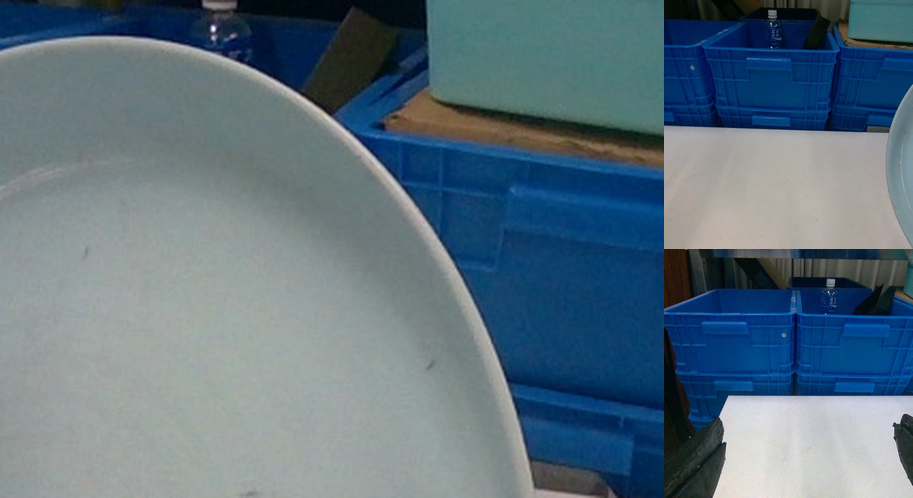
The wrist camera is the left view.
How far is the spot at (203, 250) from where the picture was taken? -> I'd estimate 13.7cm.
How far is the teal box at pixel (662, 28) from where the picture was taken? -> I'd estimate 53.3cm.
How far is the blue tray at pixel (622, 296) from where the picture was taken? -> I'd estimate 51.9cm.
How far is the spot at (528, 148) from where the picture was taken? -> I'd estimate 53.6cm.
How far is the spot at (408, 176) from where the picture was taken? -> I'd estimate 53.9cm.
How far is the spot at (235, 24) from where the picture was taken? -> I'd estimate 87.3cm.
